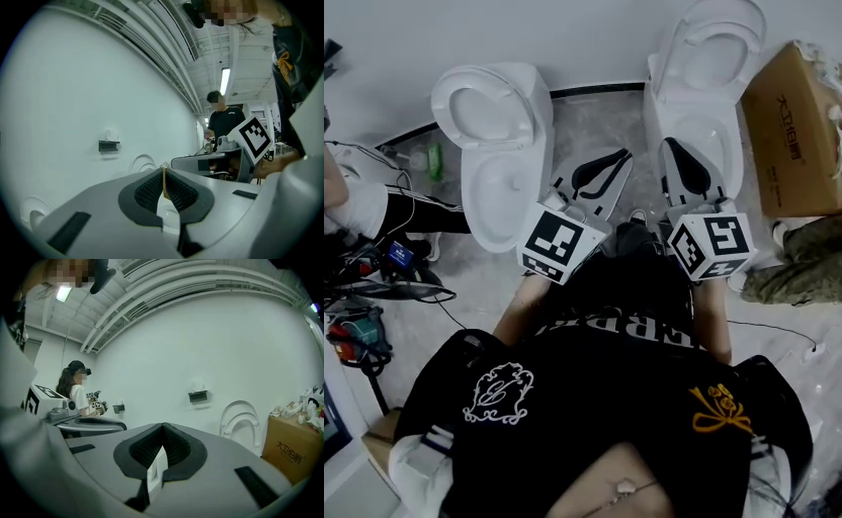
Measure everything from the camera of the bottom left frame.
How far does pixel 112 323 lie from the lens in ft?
3.097

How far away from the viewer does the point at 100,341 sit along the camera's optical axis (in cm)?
150.3

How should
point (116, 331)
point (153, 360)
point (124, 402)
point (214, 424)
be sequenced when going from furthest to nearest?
1. point (116, 331)
2. point (124, 402)
3. point (153, 360)
4. point (214, 424)

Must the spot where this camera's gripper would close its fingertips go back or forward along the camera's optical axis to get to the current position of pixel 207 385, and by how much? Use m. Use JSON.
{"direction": "forward", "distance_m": 0.572}

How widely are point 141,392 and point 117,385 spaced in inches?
20.09

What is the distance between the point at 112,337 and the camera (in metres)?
1.216

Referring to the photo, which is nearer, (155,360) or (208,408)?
(208,408)

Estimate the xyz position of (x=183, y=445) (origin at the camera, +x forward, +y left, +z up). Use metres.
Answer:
(0.064, -0.021, -0.058)

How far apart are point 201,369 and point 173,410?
0.508 meters

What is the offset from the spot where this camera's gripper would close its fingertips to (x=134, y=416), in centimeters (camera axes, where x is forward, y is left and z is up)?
(89.6, 38.4, -34.8)

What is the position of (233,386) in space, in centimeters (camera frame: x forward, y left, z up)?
(57.2, -68.0, 1.3)

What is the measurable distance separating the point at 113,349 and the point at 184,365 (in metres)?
1.423

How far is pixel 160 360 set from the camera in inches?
34.62

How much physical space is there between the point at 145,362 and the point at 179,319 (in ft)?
2.507

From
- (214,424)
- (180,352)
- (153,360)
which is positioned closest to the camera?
(214,424)

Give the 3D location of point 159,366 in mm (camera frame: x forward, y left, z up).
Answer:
(881, 30, 244)

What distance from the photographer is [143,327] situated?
101.8cm

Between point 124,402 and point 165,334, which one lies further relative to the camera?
point 124,402

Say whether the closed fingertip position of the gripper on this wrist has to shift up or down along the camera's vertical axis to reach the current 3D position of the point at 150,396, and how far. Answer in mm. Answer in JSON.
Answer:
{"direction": "down", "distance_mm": 53}

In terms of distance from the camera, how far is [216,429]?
2.001 feet

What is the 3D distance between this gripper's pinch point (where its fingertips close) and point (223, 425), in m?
0.681

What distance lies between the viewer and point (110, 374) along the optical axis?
1.260 metres

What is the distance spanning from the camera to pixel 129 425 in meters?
1.038

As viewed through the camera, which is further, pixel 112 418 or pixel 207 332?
pixel 112 418

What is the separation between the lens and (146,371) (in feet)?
3.102

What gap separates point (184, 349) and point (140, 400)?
32.29 inches

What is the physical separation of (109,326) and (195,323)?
4.653 ft
